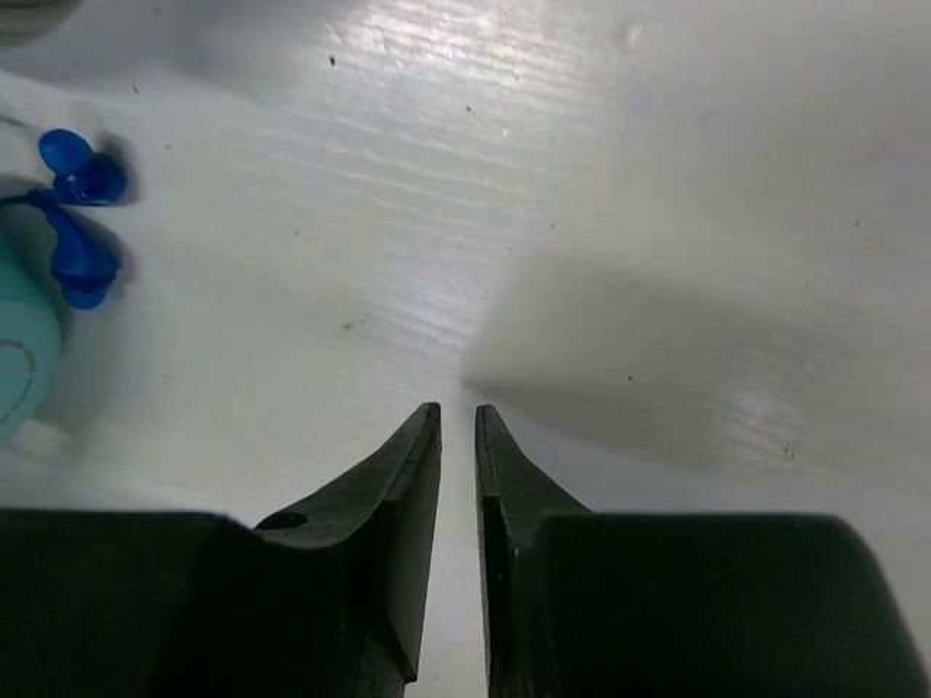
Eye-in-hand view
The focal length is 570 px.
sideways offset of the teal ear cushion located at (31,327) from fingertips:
Left 12.9 cm.
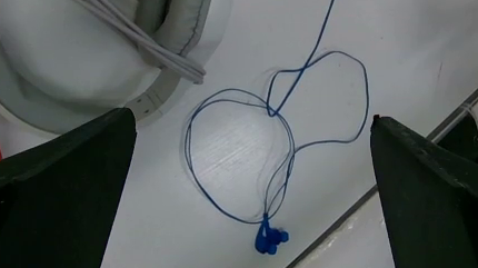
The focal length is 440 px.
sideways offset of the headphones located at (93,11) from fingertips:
Left 11.4 cm.
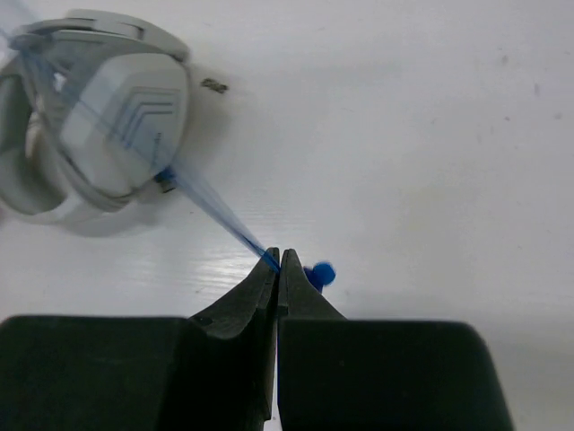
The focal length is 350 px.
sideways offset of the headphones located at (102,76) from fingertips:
Left 12.0 cm.
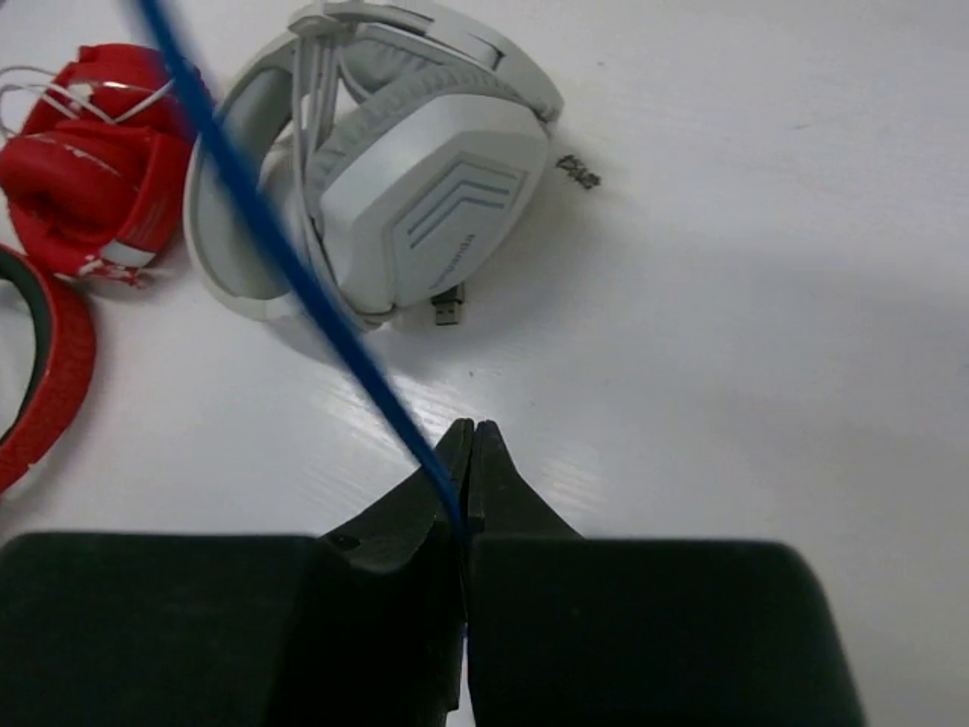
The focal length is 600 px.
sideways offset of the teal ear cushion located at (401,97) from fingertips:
Left 3.2 cm.
